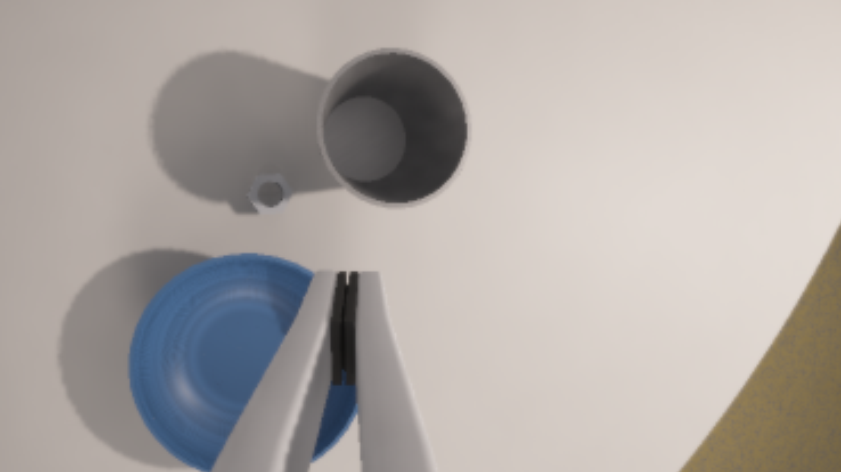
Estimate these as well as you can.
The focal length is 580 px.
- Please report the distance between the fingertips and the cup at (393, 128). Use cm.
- The separation between the fingertips and the cup at (393, 128) measures 25.3 cm.
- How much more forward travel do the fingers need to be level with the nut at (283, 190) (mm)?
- Along the tool axis, the nut at (283, 190) sits beyond the tool tip by 211 mm.
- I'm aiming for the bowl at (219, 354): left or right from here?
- Relative to the end effector, the bowl at (219, 354) falls on the left.
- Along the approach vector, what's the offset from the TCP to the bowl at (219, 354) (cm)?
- The remaining forward travel before the fingers are even with the bowl at (219, 354) is 17.6 cm.
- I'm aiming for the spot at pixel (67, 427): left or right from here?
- Compared with the jaws, the spot at pixel (67, 427) is off to the left.
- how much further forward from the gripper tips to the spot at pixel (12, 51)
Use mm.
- The approach-axis offset between the TCP and the spot at pixel (12, 51) is 203 mm.
